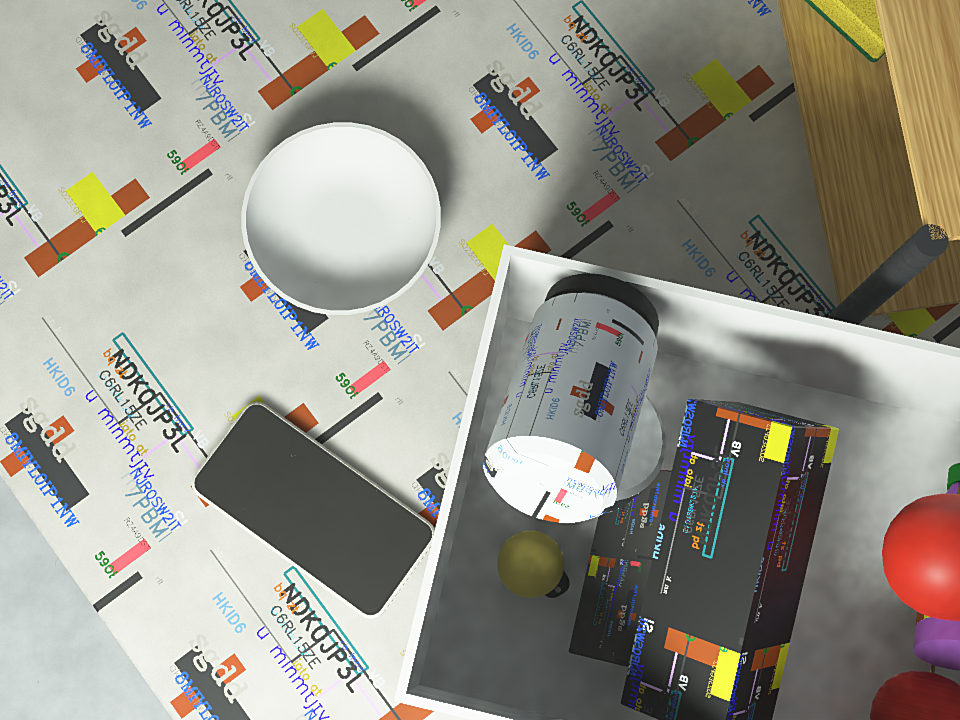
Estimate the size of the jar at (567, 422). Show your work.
Physical size ≈ 14.1 cm
Edge pixels: (536, 517), (616, 278)
Size in the image = sqrt((616 - 536)^2 + (517 - 278)^2) = 252 px
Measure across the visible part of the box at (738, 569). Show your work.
Physical size ≈ 8.9 cm
Edge pixels: (654, 551), (802, 583)
Size in the image = sqrt((802 - 654)^2 + (583 - 551)^2) = 151 px
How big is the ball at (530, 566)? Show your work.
Physical size ≈ 4.2 cm
Edge pixels: (530, 530), (530, 597)
Size in the image = 597 - 530 = 67 px
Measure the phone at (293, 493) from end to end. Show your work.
Physical size ≈ 15.3 cm
Edge pixels: (220, 440), (407, 577)
Size in the image = sqrt((407 - 220)^2 + (577 - 440)^2) = 232 px
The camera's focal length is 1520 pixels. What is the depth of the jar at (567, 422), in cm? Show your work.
Depth = focal length * physical size / size in the image = 1520 * 14.1 / 252 = 85.0 cm
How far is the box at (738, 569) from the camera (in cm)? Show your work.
Depth = focal length * physical size / size in the image = 1520 * 8.9 / 151 = 89.6 cm
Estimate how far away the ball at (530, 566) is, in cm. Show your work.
Depth = focal length * physical size / size in the image = 1520 * 4.2 / 67 = 95.3 cm
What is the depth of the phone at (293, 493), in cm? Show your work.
Depth = focal length * physical size / size in the image = 1520 * 15.3 / 232 = 100.2 cm
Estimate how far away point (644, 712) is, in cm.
87.3
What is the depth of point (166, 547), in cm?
100.3
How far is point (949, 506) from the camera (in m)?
0.872
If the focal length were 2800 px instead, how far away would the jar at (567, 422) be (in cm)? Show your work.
Depth = focal length * physical size / size in the image = 2800 * 14.1 / 252 = 156.7 cm
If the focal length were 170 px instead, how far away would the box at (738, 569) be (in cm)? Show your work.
Depth = focal length * physical size / size in the image = 170 * 8.9 / 151 = 10.0 cm
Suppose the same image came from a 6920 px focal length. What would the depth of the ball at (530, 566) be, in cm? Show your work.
Depth = focal length * physical size / size in the image = 6920 * 4.2 / 67 = 433.8 cm
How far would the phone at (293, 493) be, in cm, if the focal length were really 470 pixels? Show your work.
Depth = focal length * physical size / size in the image = 470 * 15.3 / 232 = 31.0 cm
